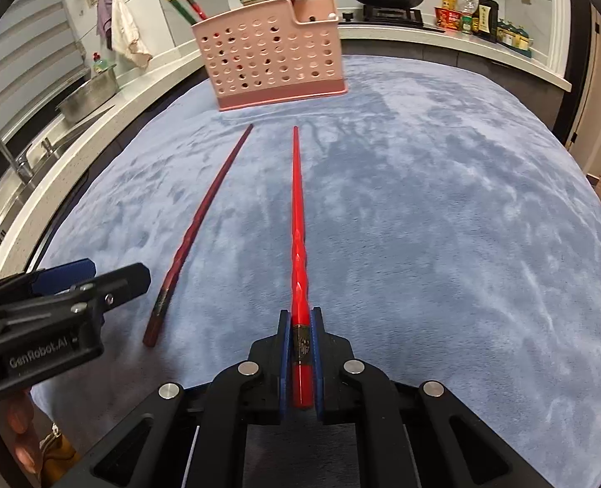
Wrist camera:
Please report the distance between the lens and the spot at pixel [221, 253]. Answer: 6.5 inches
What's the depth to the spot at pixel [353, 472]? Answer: 3.1 inches
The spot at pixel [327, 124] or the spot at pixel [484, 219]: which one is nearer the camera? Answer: The spot at pixel [484, 219]
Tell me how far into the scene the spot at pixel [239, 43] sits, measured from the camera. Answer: 9.5 inches
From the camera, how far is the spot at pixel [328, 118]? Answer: 9.6 inches
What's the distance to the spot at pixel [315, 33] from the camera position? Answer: 9.0 inches
